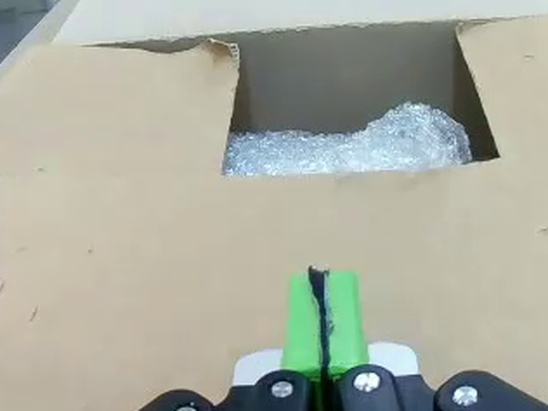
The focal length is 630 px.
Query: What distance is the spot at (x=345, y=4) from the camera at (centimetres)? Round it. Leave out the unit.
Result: 34
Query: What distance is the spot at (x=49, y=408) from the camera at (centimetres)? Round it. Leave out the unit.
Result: 15
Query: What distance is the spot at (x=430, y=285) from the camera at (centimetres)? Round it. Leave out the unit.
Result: 17
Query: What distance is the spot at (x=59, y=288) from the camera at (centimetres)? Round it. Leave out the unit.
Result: 18
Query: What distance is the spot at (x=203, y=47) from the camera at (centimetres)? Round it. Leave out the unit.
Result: 32
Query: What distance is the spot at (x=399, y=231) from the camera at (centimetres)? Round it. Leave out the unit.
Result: 18
